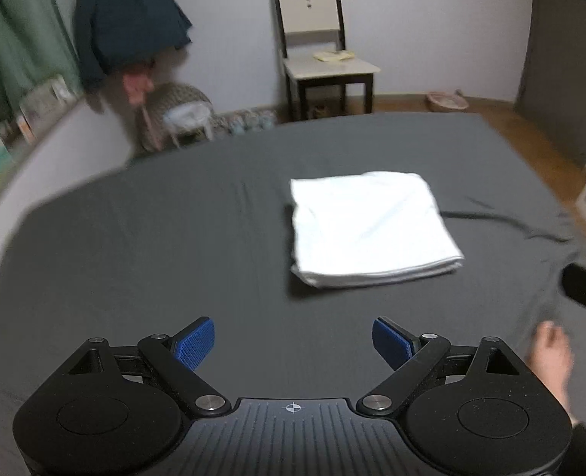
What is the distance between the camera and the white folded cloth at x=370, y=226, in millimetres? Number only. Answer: 506
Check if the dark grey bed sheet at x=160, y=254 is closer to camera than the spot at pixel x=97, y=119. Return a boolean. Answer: True
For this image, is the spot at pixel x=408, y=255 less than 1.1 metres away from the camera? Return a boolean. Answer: True
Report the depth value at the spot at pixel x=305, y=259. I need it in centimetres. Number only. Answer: 47.2
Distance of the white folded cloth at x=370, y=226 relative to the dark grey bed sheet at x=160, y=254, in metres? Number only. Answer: 0.408
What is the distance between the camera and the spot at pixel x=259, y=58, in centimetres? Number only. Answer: 158.5
